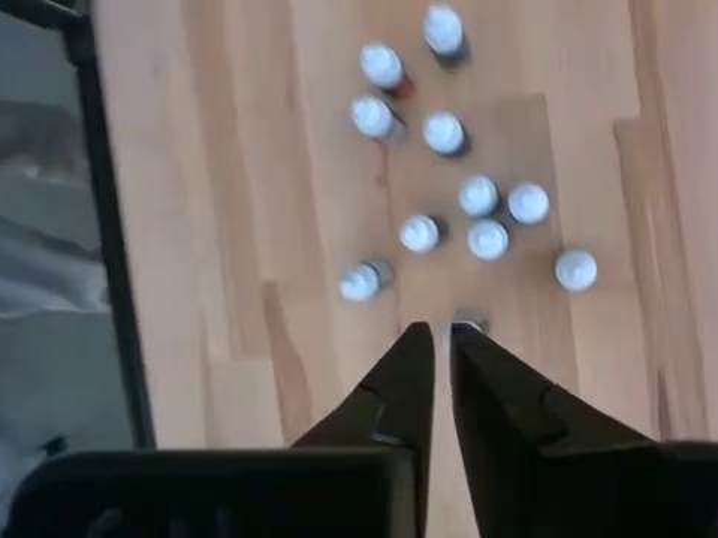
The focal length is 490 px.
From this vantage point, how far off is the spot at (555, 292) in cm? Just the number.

24.6

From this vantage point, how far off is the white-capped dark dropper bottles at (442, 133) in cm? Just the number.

21.9

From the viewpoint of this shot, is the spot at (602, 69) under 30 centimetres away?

Yes

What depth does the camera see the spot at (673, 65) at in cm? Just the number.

21.9

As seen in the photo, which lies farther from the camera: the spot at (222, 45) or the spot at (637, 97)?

spot at (222, 45)

